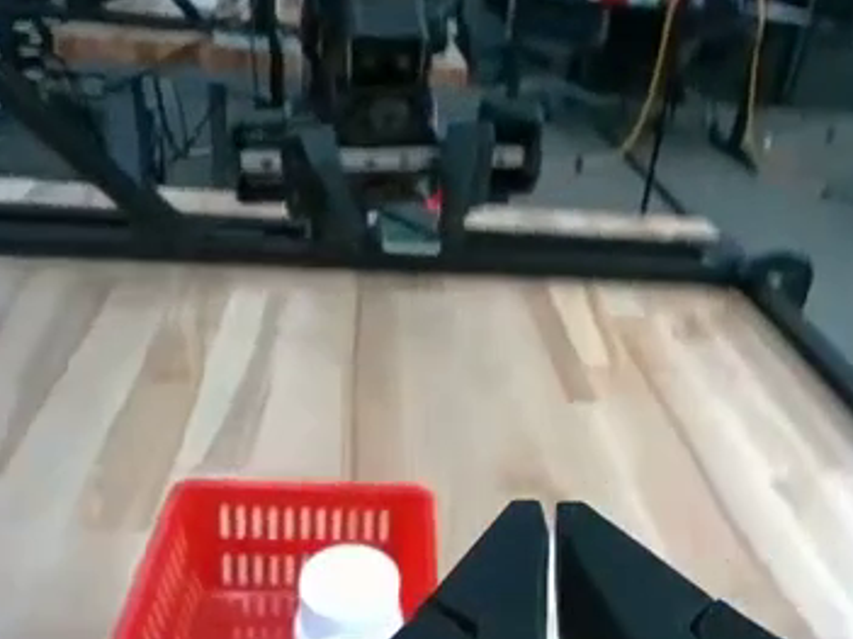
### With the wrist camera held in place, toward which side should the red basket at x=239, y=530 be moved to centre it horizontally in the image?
Right.

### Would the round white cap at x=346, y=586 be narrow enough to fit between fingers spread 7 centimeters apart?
Yes.

